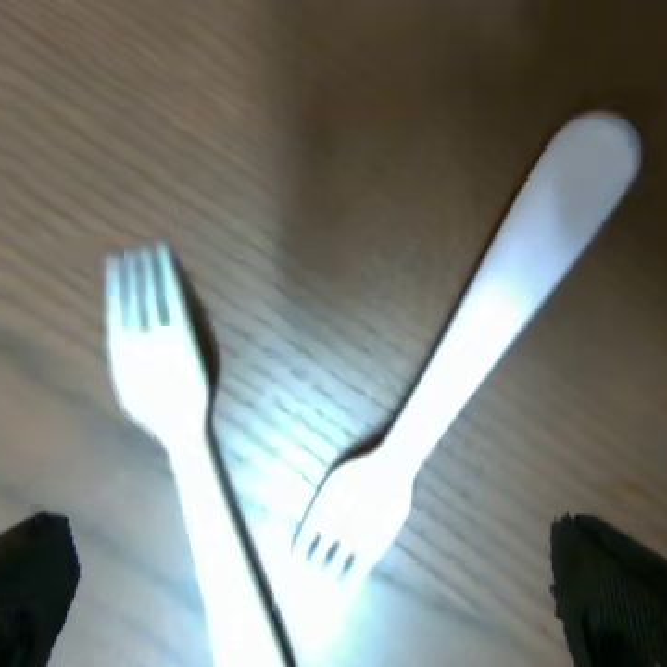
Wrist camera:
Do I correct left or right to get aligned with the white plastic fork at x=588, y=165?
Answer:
right
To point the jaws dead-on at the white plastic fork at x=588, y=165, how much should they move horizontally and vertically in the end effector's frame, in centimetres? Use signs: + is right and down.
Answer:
7.2, -4.4
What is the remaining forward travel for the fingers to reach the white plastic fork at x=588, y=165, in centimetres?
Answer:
8.4
